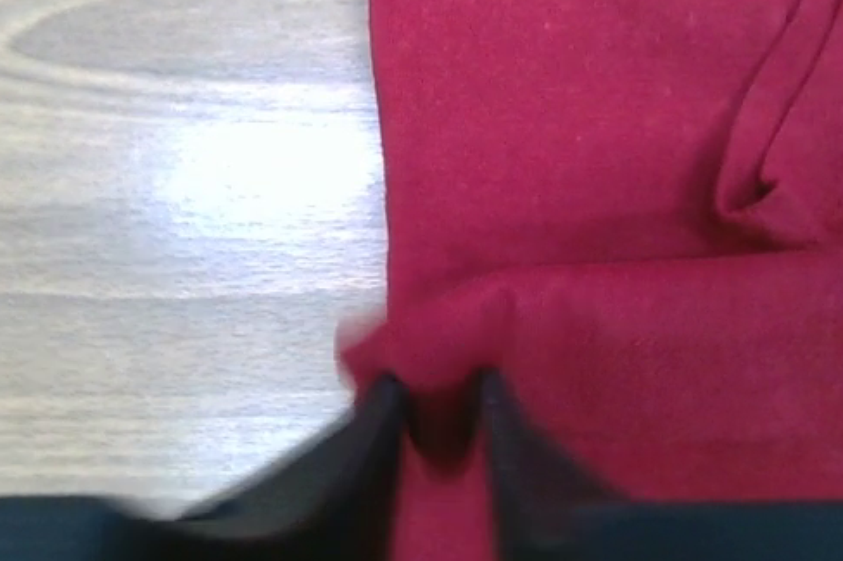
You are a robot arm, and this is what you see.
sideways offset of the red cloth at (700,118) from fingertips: 62 mm right
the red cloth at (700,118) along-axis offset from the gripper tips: 57 mm
